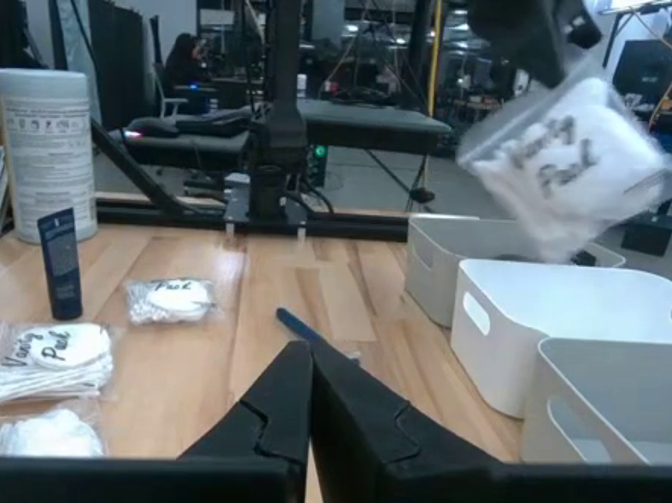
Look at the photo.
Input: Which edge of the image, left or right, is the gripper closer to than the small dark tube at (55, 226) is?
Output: Right
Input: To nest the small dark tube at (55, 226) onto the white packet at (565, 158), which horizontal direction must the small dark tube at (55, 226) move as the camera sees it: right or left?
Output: Right
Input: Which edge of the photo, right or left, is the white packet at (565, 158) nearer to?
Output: Right
